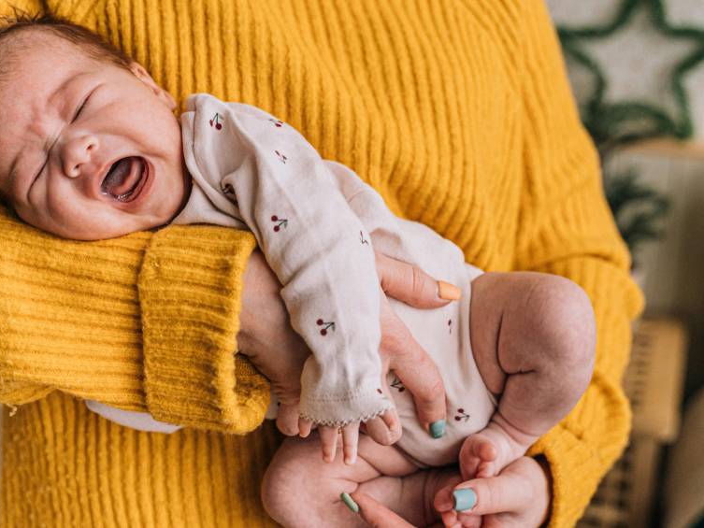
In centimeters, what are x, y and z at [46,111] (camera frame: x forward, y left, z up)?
(78, 32, 16)

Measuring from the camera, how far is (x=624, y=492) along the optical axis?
81.6 inches

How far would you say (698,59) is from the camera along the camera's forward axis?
2.11m

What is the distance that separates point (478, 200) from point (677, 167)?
155 cm

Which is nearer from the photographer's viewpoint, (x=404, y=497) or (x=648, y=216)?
(x=404, y=497)

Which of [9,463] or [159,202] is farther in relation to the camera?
[9,463]

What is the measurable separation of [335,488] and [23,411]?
1.28 feet

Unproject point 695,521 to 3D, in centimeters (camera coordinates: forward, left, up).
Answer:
(160, -74, -55)

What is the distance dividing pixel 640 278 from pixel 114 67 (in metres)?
1.71

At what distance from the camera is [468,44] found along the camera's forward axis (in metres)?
0.92

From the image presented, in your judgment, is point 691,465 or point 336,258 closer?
point 336,258

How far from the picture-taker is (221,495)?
866mm

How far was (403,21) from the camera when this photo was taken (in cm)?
91

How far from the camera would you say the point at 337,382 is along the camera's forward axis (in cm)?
67

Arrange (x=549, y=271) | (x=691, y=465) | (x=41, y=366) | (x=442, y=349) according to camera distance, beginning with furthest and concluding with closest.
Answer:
(x=691, y=465), (x=549, y=271), (x=442, y=349), (x=41, y=366)

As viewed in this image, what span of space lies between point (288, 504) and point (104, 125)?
44cm

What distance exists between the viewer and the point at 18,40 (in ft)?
2.59

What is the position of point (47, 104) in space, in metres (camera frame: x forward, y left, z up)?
(0.78, 0.32, 0.17)

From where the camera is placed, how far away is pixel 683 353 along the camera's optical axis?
2.23 meters

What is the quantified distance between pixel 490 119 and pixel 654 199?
147 centimetres

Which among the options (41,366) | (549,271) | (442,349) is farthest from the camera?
(549,271)

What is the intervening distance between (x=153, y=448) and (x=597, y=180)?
2.37ft

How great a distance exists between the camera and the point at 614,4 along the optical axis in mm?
2172
